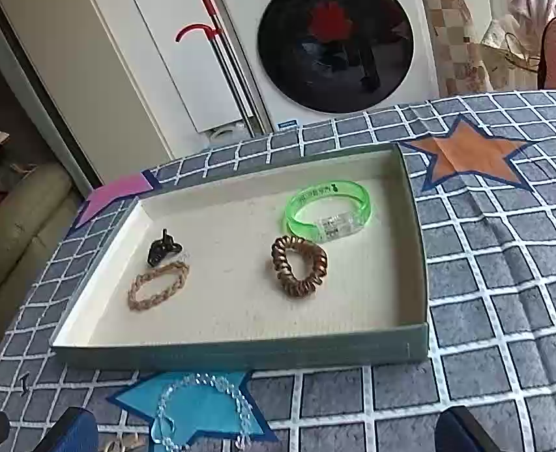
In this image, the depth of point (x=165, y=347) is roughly 24.4 centimeters.
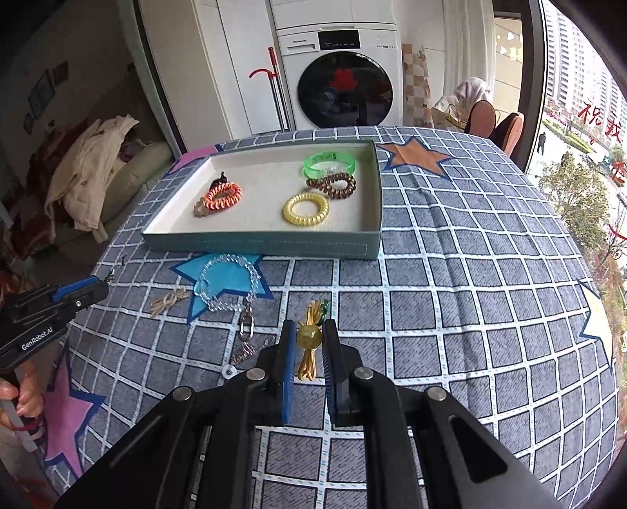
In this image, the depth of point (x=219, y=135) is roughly 95.2 centimeters.
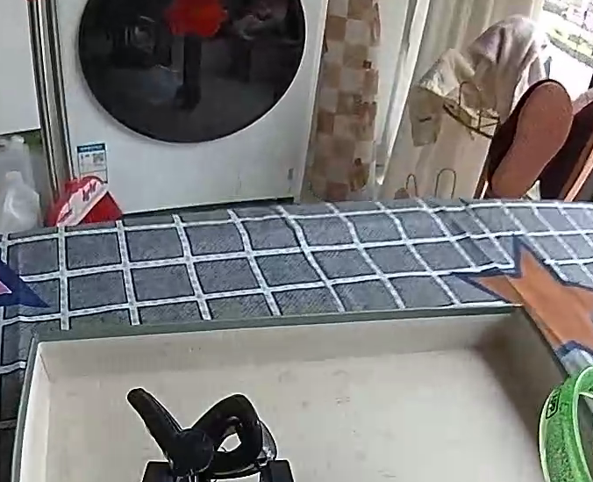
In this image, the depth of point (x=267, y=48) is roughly 117.7 centimeters.
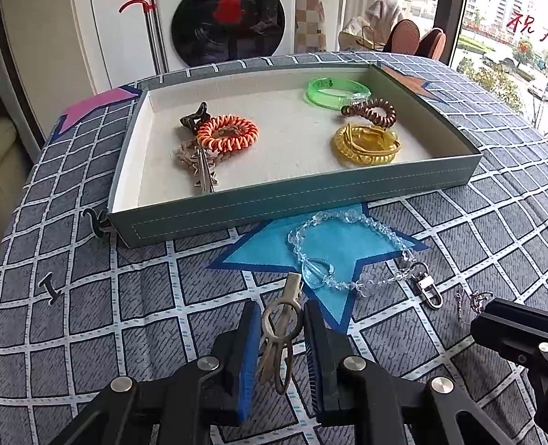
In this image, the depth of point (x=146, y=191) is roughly 21.4 centimeters.
